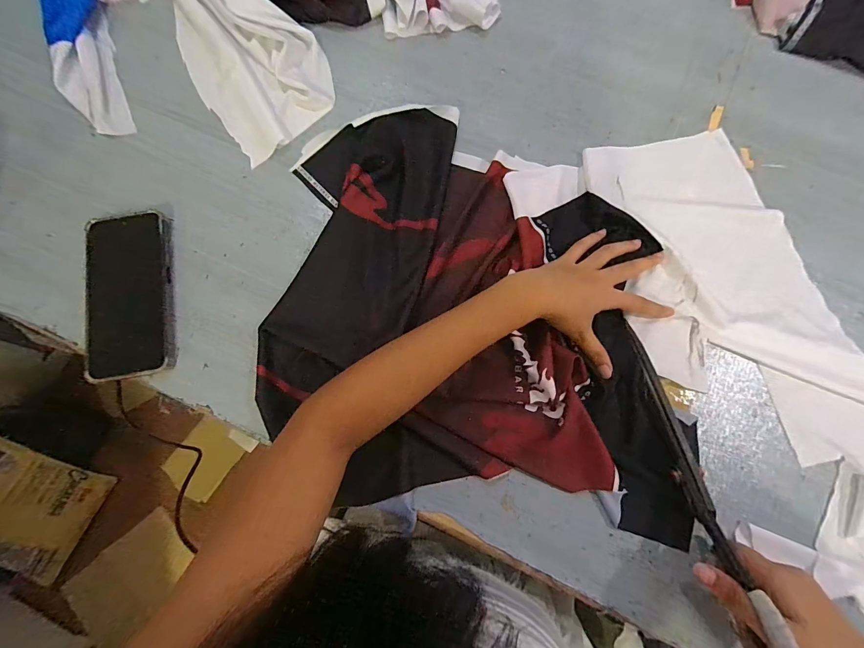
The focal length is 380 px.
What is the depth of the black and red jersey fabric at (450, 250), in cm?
38.0
